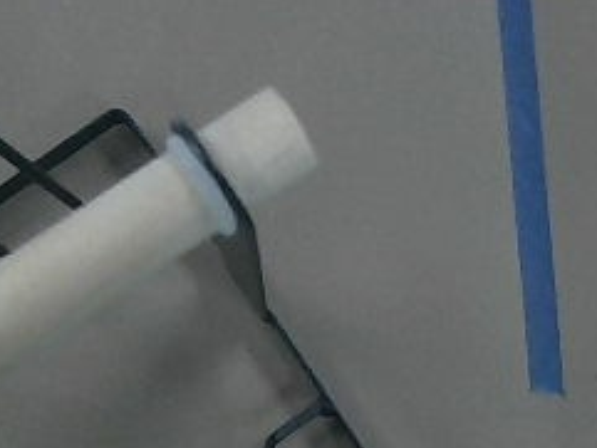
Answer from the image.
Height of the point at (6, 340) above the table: 17 centimeters.
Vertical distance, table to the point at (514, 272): 0 centimeters.
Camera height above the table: 34 centimeters.
